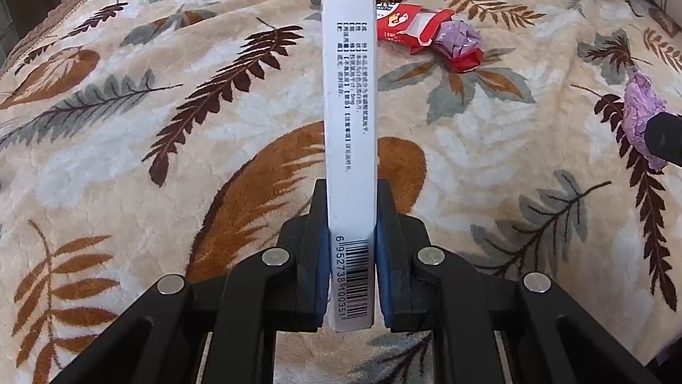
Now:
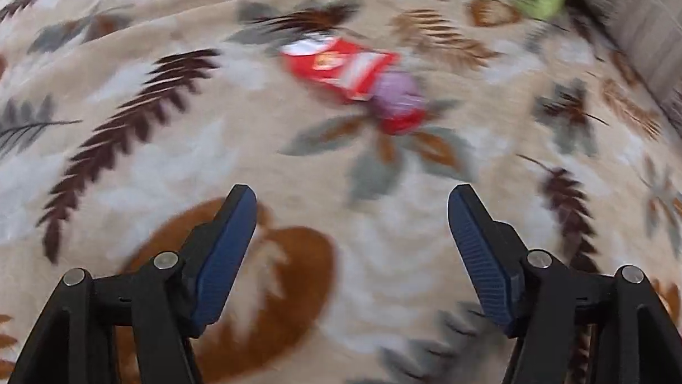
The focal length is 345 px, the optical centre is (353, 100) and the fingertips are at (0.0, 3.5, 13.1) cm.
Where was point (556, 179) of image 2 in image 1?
[609, 102]
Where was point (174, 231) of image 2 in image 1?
[280, 147]
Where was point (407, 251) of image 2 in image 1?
[485, 152]
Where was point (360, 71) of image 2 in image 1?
[424, 23]
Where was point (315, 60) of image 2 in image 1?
[385, 21]
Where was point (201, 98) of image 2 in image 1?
[293, 58]
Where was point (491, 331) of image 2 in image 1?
[569, 213]
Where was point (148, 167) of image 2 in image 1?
[251, 108]
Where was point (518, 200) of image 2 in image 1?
[575, 115]
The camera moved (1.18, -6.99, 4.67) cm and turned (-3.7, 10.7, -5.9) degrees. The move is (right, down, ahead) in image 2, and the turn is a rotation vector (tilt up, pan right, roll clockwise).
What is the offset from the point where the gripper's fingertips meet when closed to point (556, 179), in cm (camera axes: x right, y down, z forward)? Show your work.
In image 1: (609, 102)
Lens distortion: too large to triangulate
Depth ≈ 28.5 cm
Right of the camera ≈ 19.6 cm
Down from the camera ≈ 7.6 cm
Offset = (right, down, depth) − fingertips = (19.6, 7.6, 28.5) − (0.0, 3.5, 13.1) = (19.6, 4.1, 15.4) cm
Between the fingers? no
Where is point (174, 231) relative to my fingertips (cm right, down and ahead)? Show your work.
In image 1: (280, 147)
Lens distortion: too large to triangulate
Depth ≈ 18.0 cm
Right of the camera ≈ -11.0 cm
Down from the camera ≈ 8.0 cm
Offset = (right, down, depth) − fingertips = (-11.0, 8.0, 18.0) − (0.0, 3.5, 13.1) = (-11.0, 4.5, 4.9) cm
Between the fingers? no
